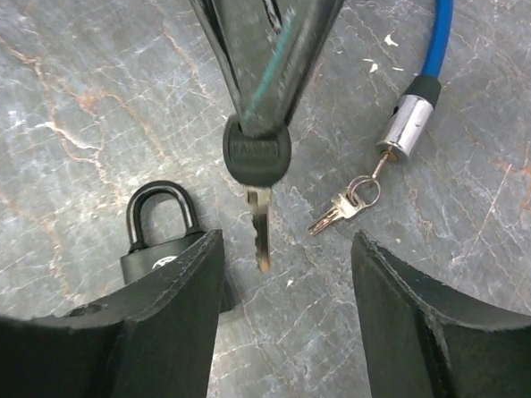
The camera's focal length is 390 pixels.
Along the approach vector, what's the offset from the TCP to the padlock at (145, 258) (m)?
Around 0.027 m to go.
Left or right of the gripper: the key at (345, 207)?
Should be right.
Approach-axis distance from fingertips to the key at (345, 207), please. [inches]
2.7 in along the approach axis.
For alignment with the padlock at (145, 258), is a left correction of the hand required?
Yes
